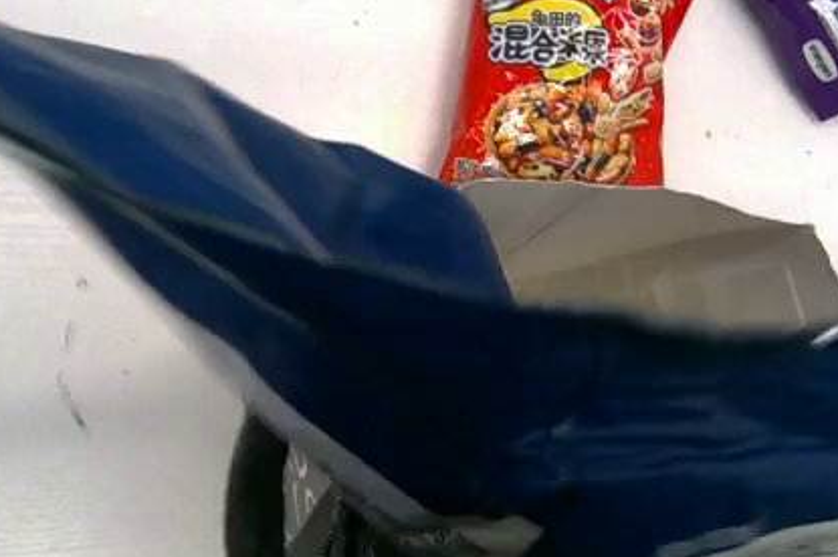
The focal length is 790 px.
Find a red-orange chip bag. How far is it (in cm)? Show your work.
Pixel: (576, 23)
Opposite edges: (469, 44), (662, 77)
Apparent size = sqrt((662 - 469)^2 + (77 - 44)^2) = 196 px
True size ≈ 9.1 cm
Depth = focal length * true size / apparent size = 790 * 9.1 / 196 = 36.7 cm
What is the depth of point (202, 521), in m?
0.334
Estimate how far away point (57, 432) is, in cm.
31.7
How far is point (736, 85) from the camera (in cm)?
41.0
